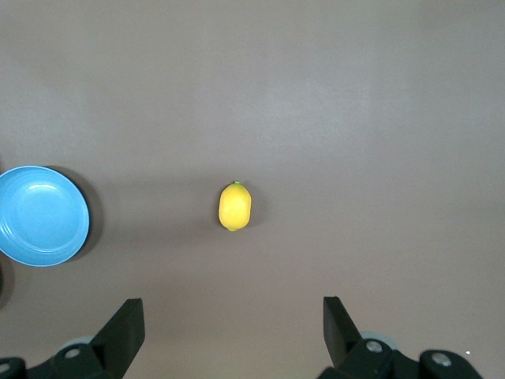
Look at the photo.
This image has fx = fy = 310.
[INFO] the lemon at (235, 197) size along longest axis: 4 inches
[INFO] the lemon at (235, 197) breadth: 2 inches
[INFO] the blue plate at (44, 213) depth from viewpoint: 23 inches
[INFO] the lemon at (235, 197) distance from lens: 21 inches
